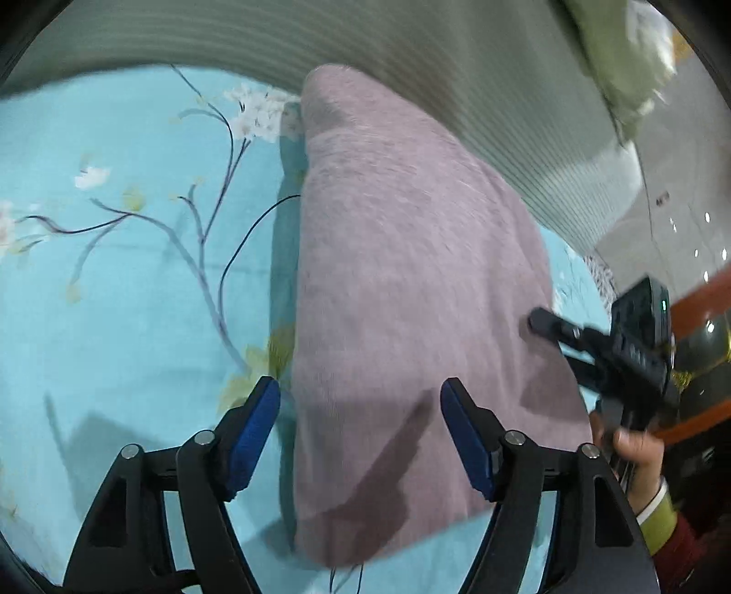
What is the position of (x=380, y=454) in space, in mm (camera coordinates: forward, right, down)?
(105, 9, 61)

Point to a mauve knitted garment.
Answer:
[402, 283]

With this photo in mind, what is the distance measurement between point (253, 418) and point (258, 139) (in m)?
0.221

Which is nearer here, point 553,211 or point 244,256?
point 244,256

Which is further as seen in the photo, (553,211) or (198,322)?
(553,211)

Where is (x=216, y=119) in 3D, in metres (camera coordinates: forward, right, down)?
(0.181, -0.123, -0.162)

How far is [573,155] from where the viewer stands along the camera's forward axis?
0.279m

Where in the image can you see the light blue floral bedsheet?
(114, 283)

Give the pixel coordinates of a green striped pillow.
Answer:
[457,69]

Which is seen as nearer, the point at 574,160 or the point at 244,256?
the point at 244,256

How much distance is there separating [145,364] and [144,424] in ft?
0.106

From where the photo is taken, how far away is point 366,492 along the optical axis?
99mm

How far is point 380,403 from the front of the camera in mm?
112

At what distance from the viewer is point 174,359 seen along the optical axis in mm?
128

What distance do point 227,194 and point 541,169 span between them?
1.320 feet

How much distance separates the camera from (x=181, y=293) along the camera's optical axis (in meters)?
0.143

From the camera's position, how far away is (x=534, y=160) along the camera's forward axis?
0.298m

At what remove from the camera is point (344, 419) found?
108 mm

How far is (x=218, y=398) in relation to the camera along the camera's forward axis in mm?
135

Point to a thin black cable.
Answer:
[241,246]

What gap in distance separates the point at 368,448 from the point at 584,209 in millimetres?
569
